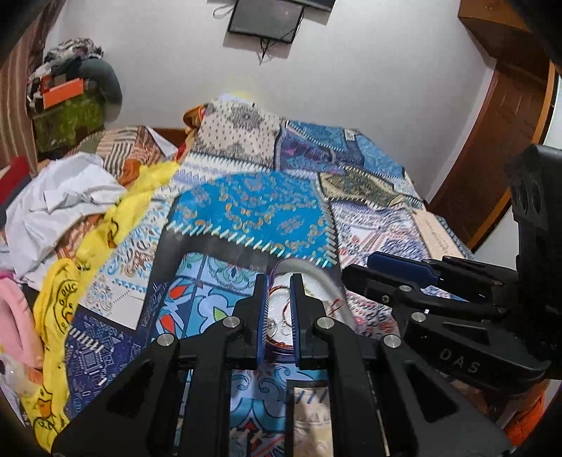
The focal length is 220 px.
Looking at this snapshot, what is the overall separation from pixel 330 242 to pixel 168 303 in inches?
8.56

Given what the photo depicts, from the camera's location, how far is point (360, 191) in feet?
1.548

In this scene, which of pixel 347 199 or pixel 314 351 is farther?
pixel 347 199

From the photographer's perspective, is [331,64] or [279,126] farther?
[331,64]

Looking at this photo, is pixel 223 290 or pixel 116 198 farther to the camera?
pixel 116 198

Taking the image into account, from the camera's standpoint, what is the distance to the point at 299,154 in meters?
0.632

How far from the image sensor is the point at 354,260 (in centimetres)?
28.6

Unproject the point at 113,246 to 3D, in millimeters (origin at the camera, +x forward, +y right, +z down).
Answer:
(275, -276, 33)

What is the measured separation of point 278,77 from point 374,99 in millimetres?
717

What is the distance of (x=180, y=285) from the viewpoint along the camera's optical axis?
18.8cm

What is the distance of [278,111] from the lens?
1.316 meters

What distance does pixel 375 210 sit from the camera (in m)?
0.387

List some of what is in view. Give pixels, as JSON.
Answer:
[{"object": "small dark wall screen", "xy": [265, 15]}]

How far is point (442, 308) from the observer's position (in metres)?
0.077

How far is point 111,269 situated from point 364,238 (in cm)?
35.8

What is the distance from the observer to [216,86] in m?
1.128

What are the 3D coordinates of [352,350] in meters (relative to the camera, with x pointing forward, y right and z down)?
(0.062, 0.024, 0.042)

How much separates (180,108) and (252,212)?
1346 mm
